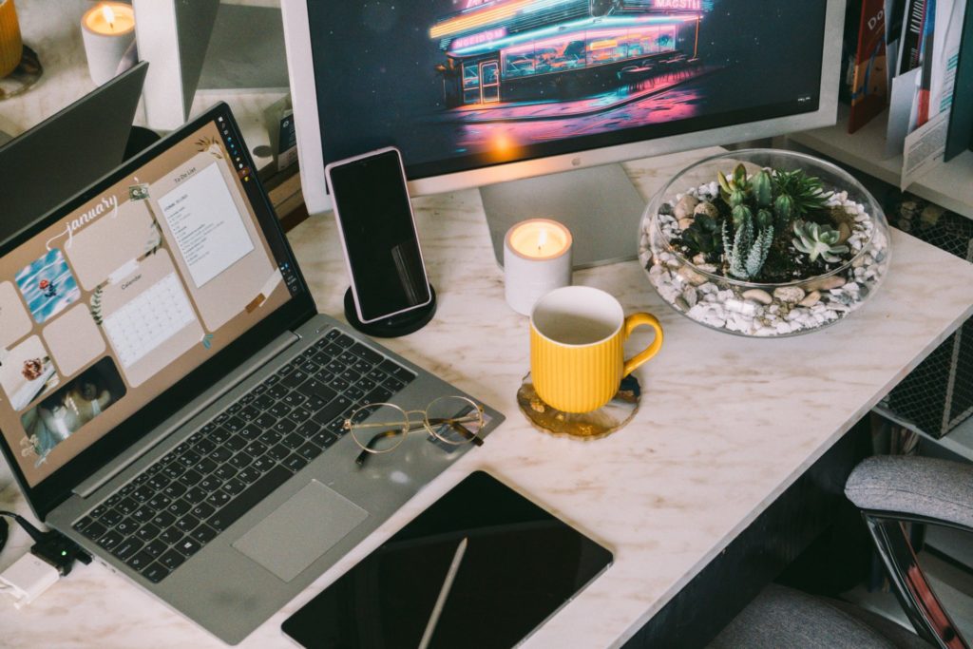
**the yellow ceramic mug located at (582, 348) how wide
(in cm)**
10.9 centimetres

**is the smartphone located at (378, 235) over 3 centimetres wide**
Yep

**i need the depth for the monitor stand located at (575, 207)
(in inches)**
65.2 inches

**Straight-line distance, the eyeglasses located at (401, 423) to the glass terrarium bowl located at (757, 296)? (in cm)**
33.7 centimetres

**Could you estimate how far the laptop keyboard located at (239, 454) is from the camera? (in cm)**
144.1 centimetres

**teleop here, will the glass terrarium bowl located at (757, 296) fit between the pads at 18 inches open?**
Yep

